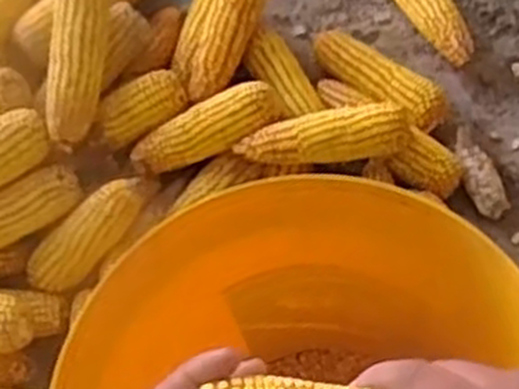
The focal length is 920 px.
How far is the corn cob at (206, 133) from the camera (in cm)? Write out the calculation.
Opposite edges: (134, 164), (275, 94)
Real span ~ 14.9 cm
Span in pixels = sqrt((275 - 134)**2 + (164 - 94)**2) = 157 px
Distance = focal length * real span / span in pixels = 920 * 14.9 / 157 = 87.3 cm
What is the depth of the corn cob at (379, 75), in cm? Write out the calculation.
Opposite edges: (314, 37), (446, 116)
Real span ~ 15.6 cm
Span in pixels = sqrt((446 - 314)**2 + (116 - 37)**2) = 154 px
Distance = focal length * real span / span in pixels = 920 * 15.6 / 154 = 93.2 cm
